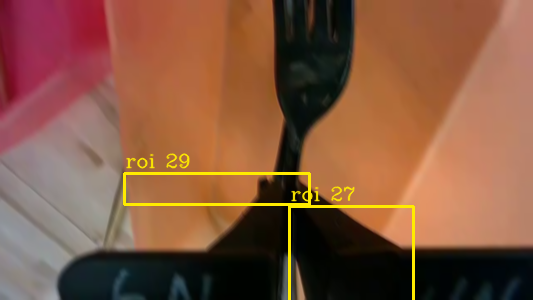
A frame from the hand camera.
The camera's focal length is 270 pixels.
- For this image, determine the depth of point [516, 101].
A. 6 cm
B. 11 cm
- B. 11 cm
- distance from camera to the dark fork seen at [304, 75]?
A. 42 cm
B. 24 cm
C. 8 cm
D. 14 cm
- C. 8 cm
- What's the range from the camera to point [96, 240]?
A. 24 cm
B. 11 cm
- A. 24 cm
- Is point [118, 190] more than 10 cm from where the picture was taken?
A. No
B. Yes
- B. Yes
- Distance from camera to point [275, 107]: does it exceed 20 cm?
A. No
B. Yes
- A. No
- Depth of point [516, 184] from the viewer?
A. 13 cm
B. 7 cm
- A. 13 cm
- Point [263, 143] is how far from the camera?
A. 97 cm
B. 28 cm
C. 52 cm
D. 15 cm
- D. 15 cm
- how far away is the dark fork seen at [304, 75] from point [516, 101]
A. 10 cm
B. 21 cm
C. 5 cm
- A. 10 cm
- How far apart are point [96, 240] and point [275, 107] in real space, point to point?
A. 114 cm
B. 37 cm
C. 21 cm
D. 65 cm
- C. 21 cm
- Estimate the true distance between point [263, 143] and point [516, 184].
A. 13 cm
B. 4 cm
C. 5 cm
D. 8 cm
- A. 13 cm
